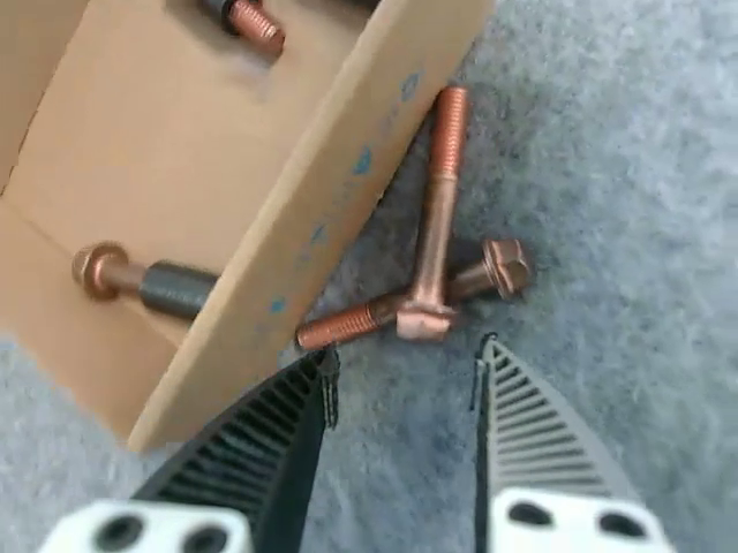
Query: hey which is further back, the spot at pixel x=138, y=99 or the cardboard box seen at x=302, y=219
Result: The spot at pixel x=138, y=99.
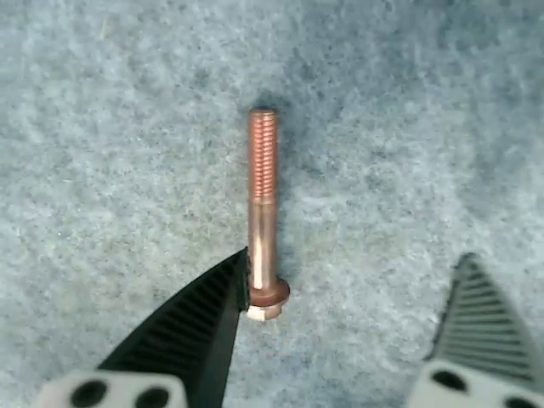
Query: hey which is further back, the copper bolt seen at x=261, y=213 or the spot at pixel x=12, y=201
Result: The spot at pixel x=12, y=201.
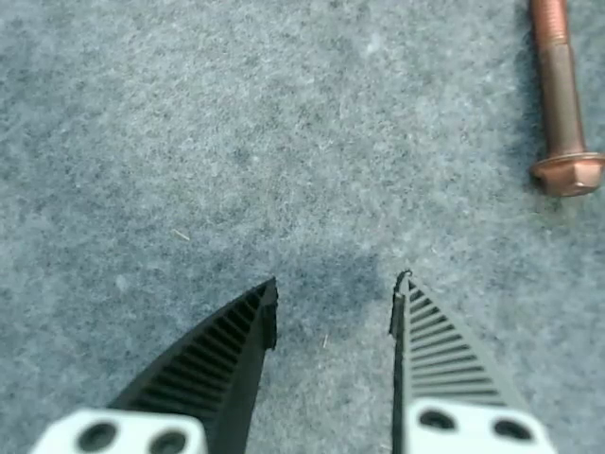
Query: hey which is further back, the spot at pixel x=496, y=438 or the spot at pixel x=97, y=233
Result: The spot at pixel x=97, y=233.
